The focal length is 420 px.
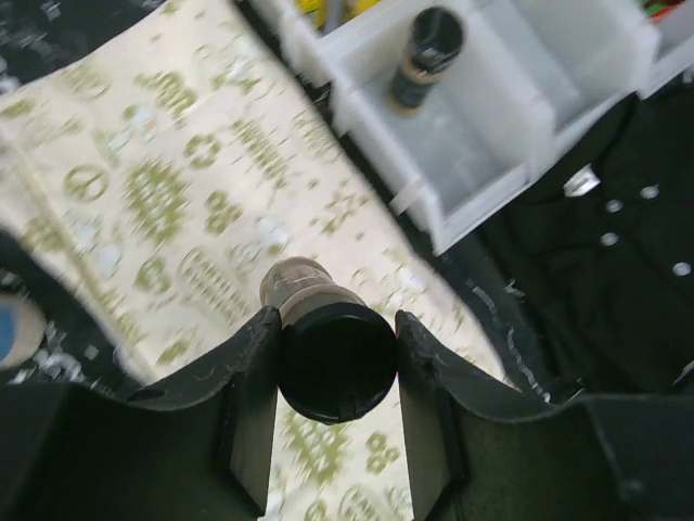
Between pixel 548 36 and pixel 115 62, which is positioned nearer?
pixel 115 62

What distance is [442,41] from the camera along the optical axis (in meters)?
0.297

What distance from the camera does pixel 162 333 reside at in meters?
0.321

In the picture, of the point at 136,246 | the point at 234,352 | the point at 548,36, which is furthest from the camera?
the point at 548,36

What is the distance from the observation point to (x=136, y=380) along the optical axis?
354 mm

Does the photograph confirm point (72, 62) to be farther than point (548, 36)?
No

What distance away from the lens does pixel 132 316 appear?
0.319 meters

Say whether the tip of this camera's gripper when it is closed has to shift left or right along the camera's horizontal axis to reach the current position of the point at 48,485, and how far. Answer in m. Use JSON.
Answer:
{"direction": "left", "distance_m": 0.020}

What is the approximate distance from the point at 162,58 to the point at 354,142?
180 mm

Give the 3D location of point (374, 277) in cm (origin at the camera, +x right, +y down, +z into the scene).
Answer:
(2.1, 1.0, 34.2)

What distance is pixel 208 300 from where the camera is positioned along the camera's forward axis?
1.084ft

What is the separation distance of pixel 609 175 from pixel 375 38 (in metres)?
0.255

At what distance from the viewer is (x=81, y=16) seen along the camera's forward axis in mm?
382

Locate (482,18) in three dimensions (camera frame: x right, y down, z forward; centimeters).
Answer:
(10.7, -19.8, 33.7)

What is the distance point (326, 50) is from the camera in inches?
12.61

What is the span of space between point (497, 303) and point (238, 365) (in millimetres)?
348

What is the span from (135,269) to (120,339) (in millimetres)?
54

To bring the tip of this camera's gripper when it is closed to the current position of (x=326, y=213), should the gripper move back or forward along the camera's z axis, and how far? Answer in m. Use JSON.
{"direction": "forward", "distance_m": 0.188}

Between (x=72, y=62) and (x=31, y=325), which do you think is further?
(x=72, y=62)

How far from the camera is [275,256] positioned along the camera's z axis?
33.0 centimetres

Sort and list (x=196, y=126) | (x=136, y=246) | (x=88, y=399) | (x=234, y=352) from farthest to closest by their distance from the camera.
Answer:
(x=196, y=126) > (x=136, y=246) > (x=234, y=352) > (x=88, y=399)

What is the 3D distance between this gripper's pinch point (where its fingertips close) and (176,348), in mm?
220

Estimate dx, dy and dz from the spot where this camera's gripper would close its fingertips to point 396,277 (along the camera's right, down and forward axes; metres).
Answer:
(0.041, -0.009, 0.198)

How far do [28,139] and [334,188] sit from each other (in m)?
0.247

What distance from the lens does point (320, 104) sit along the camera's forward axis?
392 millimetres

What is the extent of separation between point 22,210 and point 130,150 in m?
0.092

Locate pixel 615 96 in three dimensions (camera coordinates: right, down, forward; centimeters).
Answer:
(24.4, -15.4, 38.3)
